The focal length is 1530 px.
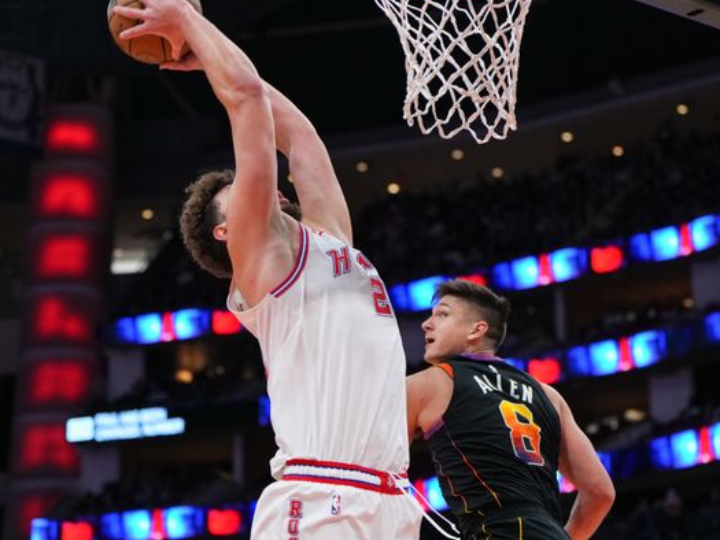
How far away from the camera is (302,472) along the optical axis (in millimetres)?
4565

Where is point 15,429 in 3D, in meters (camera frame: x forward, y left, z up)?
(36.26, 8.11, -3.76)

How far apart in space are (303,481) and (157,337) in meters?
32.9

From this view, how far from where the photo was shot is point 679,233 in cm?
3314

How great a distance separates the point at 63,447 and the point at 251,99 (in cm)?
3280

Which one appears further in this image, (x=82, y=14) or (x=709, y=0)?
(x=82, y=14)

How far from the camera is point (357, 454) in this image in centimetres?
457

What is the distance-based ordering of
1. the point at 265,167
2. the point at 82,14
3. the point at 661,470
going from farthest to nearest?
the point at 82,14 > the point at 661,470 > the point at 265,167

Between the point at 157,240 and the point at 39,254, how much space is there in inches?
288

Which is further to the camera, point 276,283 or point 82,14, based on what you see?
point 82,14

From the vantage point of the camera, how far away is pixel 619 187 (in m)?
37.1

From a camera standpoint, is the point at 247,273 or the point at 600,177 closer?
the point at 247,273

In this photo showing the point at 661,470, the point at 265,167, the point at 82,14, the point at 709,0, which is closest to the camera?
the point at 265,167

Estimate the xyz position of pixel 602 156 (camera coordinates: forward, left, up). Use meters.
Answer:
(39.11, -6.20, 2.89)

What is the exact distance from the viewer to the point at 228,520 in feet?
110

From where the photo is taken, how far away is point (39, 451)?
36017 millimetres

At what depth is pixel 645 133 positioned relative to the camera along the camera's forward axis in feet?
128

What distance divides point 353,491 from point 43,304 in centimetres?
3332

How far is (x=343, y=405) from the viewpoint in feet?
15.1

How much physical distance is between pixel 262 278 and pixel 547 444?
1954mm

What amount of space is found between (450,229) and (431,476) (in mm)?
6740

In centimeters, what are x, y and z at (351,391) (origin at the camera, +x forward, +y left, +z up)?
(461, 2, -36)

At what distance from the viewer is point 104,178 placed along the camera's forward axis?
38196 mm
